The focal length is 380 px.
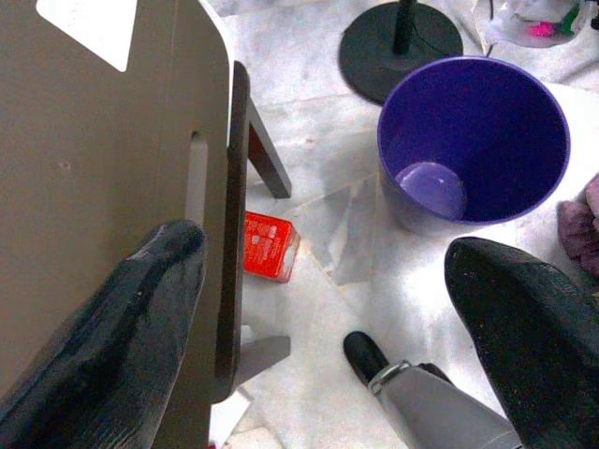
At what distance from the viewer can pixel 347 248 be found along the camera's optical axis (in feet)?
2.598

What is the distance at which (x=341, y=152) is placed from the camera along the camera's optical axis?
2.756ft

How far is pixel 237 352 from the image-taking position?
0.398 metres

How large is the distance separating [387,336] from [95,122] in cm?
66.8

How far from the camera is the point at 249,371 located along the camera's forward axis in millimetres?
493

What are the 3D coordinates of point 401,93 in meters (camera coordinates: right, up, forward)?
(0.153, 0.201, 0.574)

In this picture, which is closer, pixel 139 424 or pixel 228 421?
pixel 139 424

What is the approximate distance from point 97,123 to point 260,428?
2.288 feet

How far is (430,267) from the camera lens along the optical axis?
76.4 cm

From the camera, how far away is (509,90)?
22.63 inches

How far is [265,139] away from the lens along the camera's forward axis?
0.617m

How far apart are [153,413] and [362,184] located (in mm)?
772

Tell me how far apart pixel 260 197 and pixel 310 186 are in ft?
0.367

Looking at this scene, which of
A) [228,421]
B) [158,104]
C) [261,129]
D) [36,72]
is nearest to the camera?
[36,72]

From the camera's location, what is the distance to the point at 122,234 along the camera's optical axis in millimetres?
212

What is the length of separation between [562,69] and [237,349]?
91.7 centimetres

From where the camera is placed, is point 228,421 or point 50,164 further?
point 228,421

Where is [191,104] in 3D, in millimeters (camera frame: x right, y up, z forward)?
(-82, 90, 282)

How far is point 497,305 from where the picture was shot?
0.079 m

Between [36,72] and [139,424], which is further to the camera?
[36,72]

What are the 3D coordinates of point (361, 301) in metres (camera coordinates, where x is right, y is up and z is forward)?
(0.122, -0.154, 0.766)

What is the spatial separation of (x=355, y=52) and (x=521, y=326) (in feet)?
3.006

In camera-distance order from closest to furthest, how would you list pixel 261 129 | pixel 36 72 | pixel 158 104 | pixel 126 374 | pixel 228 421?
pixel 126 374
pixel 36 72
pixel 158 104
pixel 261 129
pixel 228 421
